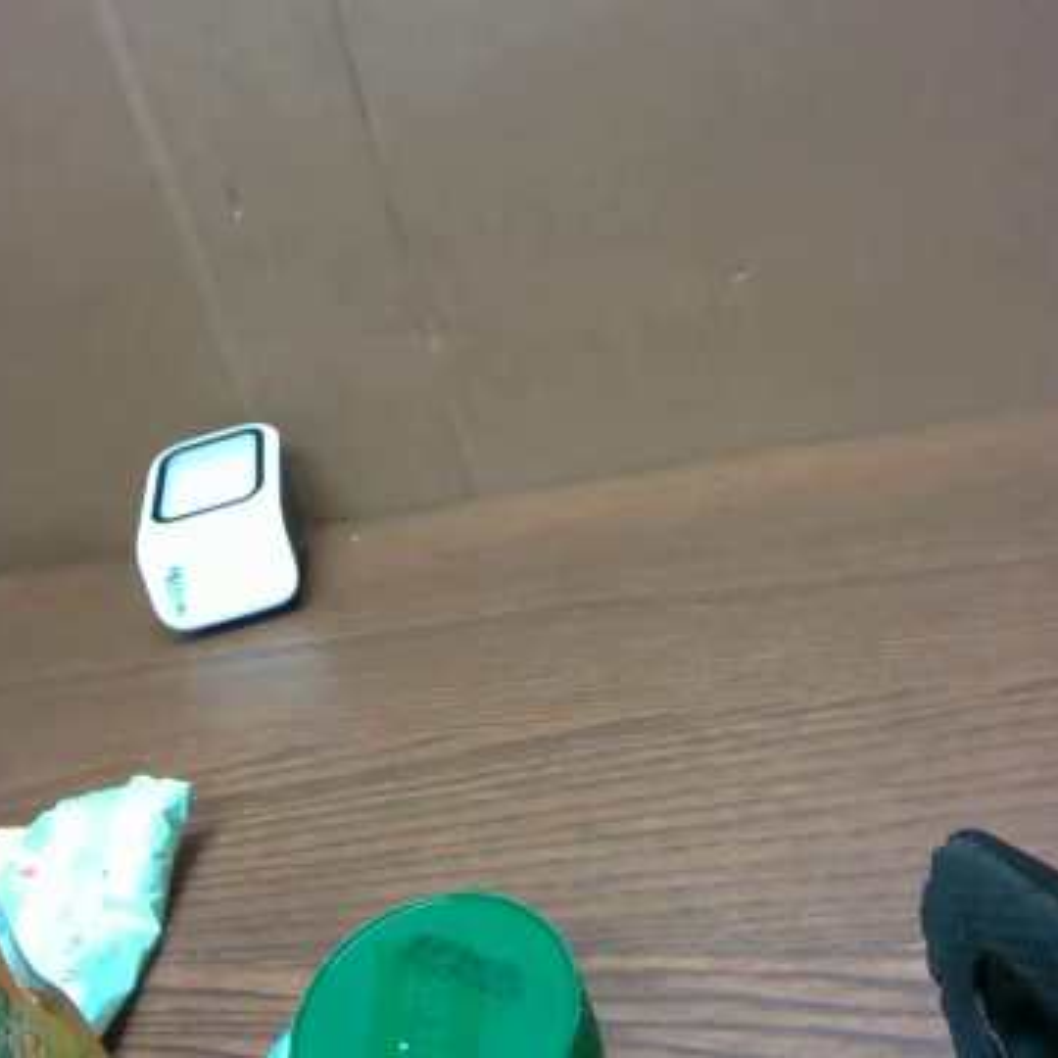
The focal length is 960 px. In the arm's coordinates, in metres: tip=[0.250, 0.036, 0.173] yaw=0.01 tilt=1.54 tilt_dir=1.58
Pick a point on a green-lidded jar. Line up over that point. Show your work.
Green-lidded jar: pixel (451, 983)
Spot straight below the gripper: below the image
Gap right in the image ≈ -0.032 m
Gap up in the image ≈ 0.074 m
Image right, in the arm's axes = (cos(yaw), sin(yaw)) = (cos(0.01), sin(0.01)) = (1.000, 0.010)
Image up, in the arm's axes = (-sin(yaw), cos(yaw)) = (-0.010, 1.000)
Move = gap right × image right + gap up × image up = -0.032 × (1.000, 0.010) + 0.074 × (-0.010, 1.000) = (-0.033, 0.074) m
New position = tip + move = (0.250, 0.036) + (-0.033, 0.074) = (0.217, 0.110) m
Distance to move = √((-0.033)² + 0.074²) = 0.081 m
Lined up already (within 0.02 m)? 0.081 ≥ 0.02, so no
